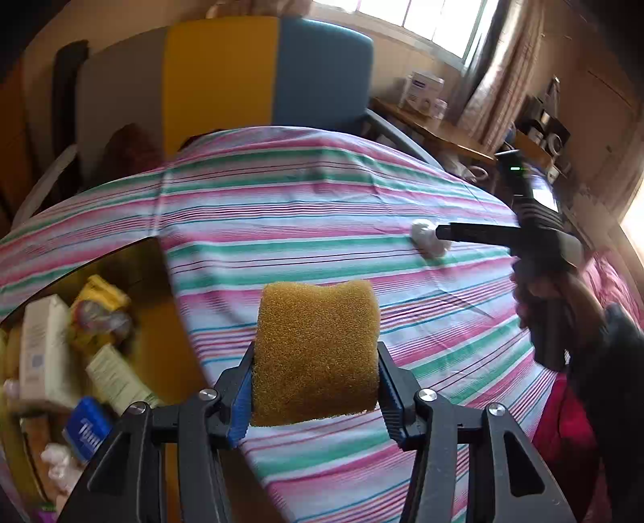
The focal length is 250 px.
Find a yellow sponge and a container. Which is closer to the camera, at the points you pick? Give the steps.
Yellow sponge: pixel (316, 350), depth: about 9.4 cm
Container: pixel (153, 306), depth: about 20.8 cm
Comparison: 9.4 < 20.8
Closer: yellow sponge
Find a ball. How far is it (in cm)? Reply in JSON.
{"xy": [429, 239], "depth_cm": 33.2}
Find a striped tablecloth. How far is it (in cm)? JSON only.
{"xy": [302, 225], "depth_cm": 32.0}
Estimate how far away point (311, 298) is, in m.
0.11
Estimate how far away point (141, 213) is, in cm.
28.0
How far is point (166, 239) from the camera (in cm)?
26.5
